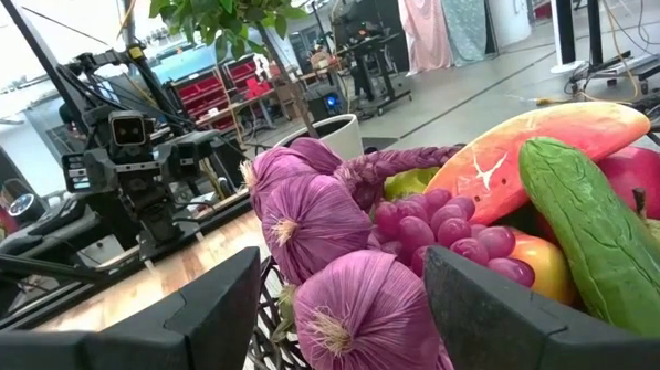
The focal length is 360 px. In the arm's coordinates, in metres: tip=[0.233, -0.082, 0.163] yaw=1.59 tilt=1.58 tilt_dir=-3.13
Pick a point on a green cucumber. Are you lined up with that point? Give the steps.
Green cucumber: pixel (594, 233)
Spot straight below the gripper: (370, 324)
Gap right in the image ≈ 0.107 m
Gap up in the image ≈ 0.053 m
Image right, in the arm's axes = (cos(yaw), sin(yaw)) = (cos(1.59), sin(1.59)) = (-0.019, 1.000)
Image up, in the arm's axes = (-sin(yaw), cos(yaw)) = (-1.000, -0.019)
Move = gap right × image right + gap up × image up = 0.107 × (-0.019, 1.000) + 0.053 × (-1.000, -0.019) = (-0.055, 0.106) m
Goal = tip + move = (0.233, -0.082) + (-0.055, 0.106) = (0.178, 0.024) m
Distance to move = √((-0.055)² + 0.106²) = 0.119 m
Lined up (within 0.02 m)? 0.119 ≥ 0.02, so no
